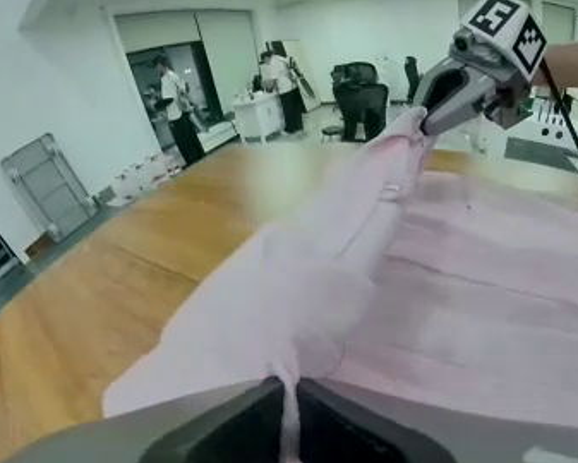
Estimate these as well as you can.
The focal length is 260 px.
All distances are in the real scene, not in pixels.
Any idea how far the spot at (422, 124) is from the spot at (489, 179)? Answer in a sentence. From the spot at (422, 124) to the spot at (489, 179) it is 272 millimetres.
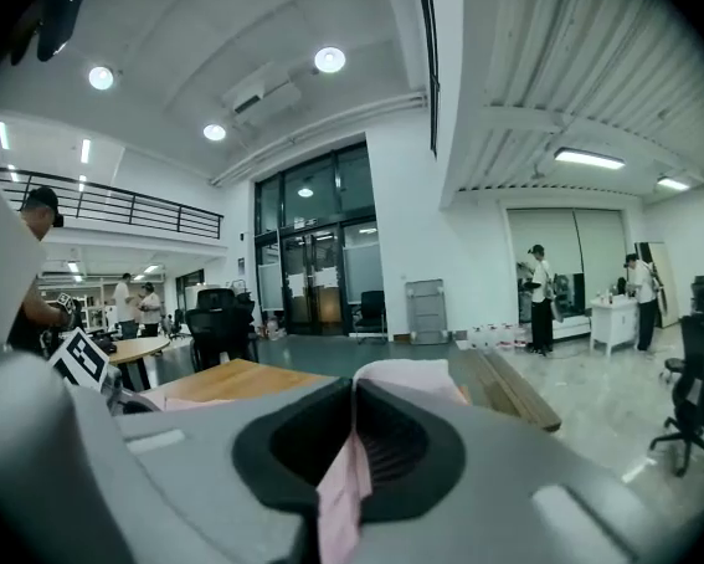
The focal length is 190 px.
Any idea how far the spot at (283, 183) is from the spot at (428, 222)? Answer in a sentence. From the spot at (283, 183) to the spot at (428, 222) it is 4005 millimetres.
